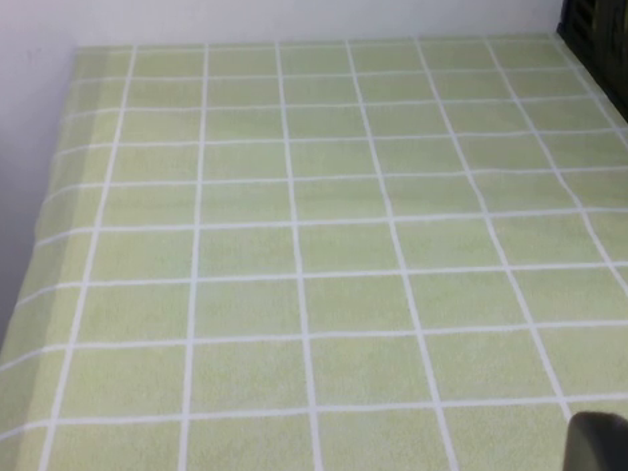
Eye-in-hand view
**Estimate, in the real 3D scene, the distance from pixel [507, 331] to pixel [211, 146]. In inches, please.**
Approx. 7.9 in.

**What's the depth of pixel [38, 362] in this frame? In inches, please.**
Approx. 12.6 in.

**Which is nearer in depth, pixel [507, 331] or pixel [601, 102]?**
Pixel [507, 331].

